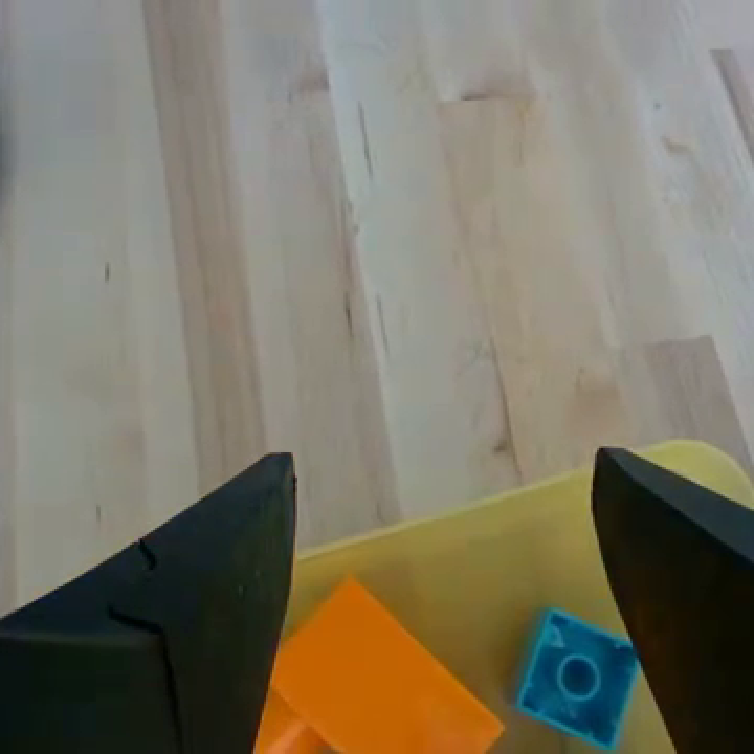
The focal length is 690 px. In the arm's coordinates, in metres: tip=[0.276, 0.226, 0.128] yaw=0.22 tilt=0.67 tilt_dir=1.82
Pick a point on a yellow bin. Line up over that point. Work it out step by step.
Yellow bin: at (419, 539)
Where the gripper would land: (435, 545)
Offset right in the picture ≈ -0.006 m
Offset up in the picture ≈ 0.002 m
Picture right, in the arm's axes = (cos(yaw), sin(yaw)) = (cos(0.22), sin(0.22)) = (0.976, 0.218)
Picture up, in the arm's axes = (-sin(yaw), cos(yaw)) = (-0.218, 0.976)
Move = offset right × picture right + offset up × picture up = -0.006 × (0.976, 0.218) + 0.002 × (-0.218, 0.976) = (-0.006, 0.001) m
Goal = tip + move = (0.276, 0.226) + (-0.006, 0.001) = (0.270, 0.227) m
Length of the move = √((-0.006)² + 0.001²) = 0.006 m
Lined up to begin with (within 0.02 m)? 0.006 < 0.02, so yes
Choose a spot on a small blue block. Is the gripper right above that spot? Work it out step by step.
Small blue block: at (579, 671)
Where the gripper would land: (435, 545)
Offset right in the picture ≈ 0.043 m
Offset up in the picture ≈ -0.039 m
Picture right, in the arm's axes = (cos(yaw), sin(yaw)) = (cos(0.22), sin(0.22)) = (0.976, 0.218)
Picture up, in the arm's axes = (-sin(yaw), cos(yaw)) = (-0.218, 0.976)
Move = offset right × picture right + offset up × picture up = 0.043 × (0.976, 0.218) + (-0.039) × (-0.218, 0.976) = (0.050, -0.029) m
Goal = tip + move = (0.276, 0.226) + (0.050, -0.029) = (0.326, 0.197) m
Length of the move = √(0.050² + (-0.029)²) = 0.058 m
Lined up (within 0.02 m)? 0.058 ≥ 0.02, so no
